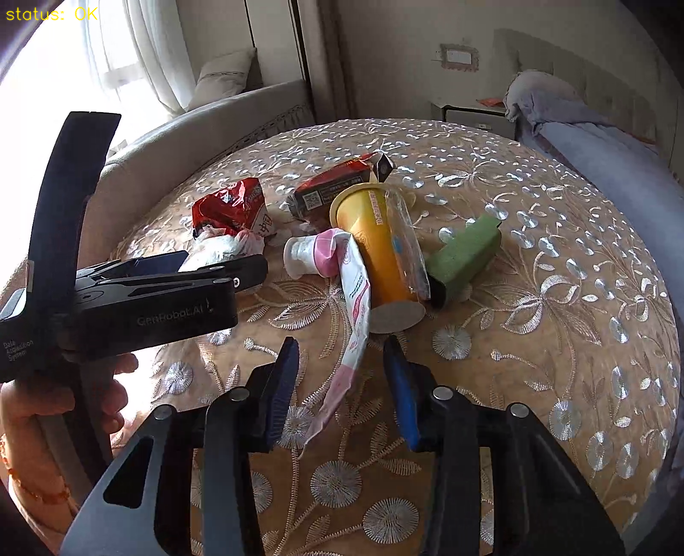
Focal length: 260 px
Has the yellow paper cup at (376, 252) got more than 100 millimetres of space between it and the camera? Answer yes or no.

yes

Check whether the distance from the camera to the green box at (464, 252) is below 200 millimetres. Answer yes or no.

yes

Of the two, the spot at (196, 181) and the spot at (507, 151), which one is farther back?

the spot at (196, 181)

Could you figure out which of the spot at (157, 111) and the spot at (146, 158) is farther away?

the spot at (157, 111)

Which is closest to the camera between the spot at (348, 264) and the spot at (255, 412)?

the spot at (255, 412)

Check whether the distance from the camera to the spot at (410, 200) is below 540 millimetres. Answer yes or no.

yes

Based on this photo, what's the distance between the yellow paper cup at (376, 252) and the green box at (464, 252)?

roughly 61 millimetres

